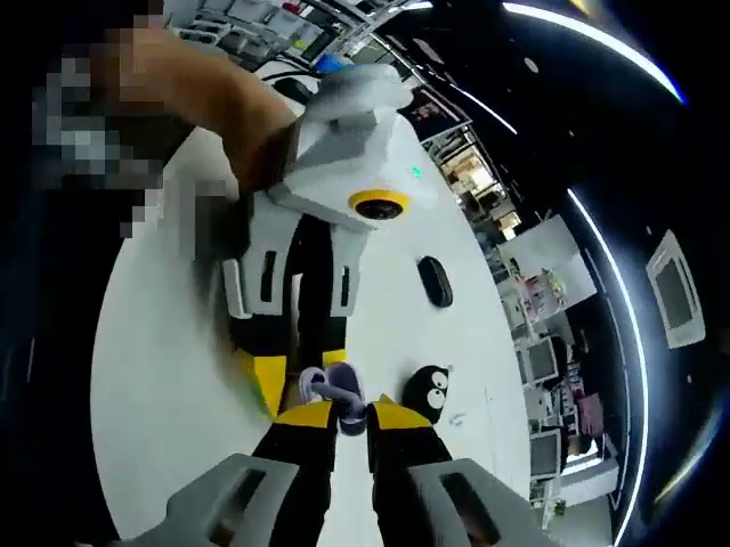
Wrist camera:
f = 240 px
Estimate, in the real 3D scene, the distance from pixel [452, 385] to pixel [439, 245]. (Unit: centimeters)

33.5

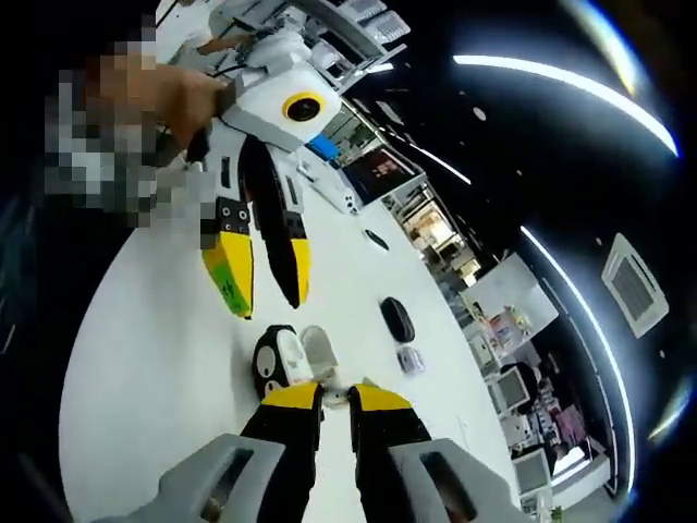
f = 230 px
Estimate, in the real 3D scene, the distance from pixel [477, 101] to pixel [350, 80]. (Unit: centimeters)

178.9

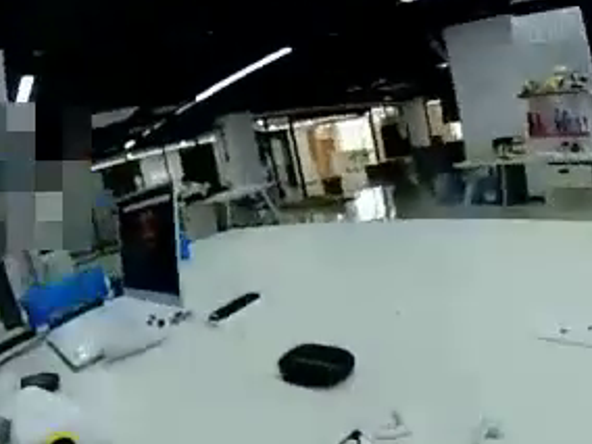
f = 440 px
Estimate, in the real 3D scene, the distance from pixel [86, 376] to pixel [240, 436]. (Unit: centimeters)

37.3

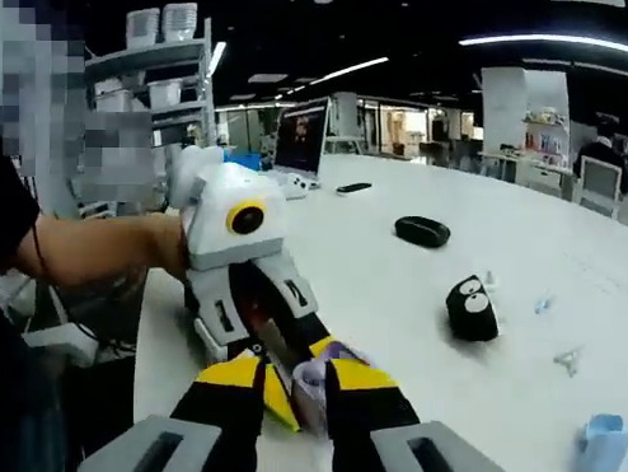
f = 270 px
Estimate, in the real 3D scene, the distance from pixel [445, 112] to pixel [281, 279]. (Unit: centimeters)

621.1

